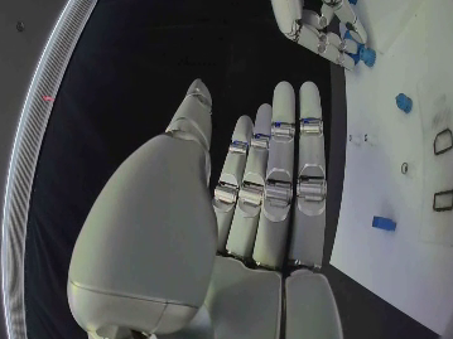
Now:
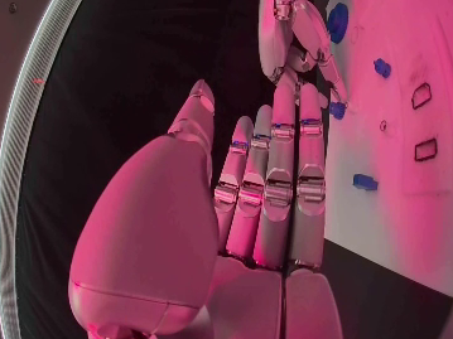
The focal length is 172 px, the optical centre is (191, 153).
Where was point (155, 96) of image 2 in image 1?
[165, 117]
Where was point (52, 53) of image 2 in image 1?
[60, 70]
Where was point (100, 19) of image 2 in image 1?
[107, 37]
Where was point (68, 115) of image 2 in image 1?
[77, 134]
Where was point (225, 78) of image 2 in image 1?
[236, 98]
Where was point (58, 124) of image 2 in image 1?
[67, 142]
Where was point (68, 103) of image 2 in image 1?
[77, 122]
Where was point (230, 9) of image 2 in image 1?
[238, 24]
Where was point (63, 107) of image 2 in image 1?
[72, 126]
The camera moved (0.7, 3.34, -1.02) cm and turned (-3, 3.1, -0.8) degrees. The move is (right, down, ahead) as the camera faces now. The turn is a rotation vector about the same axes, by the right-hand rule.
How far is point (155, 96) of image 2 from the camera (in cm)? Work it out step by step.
Match in image 1: (165, 117)
Lens distortion: too large to triangulate
Depth ≈ 68.4 cm
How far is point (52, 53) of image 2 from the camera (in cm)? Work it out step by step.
Match in image 1: (60, 70)
Lens distortion: too large to triangulate
Depth ≈ 94.9 cm
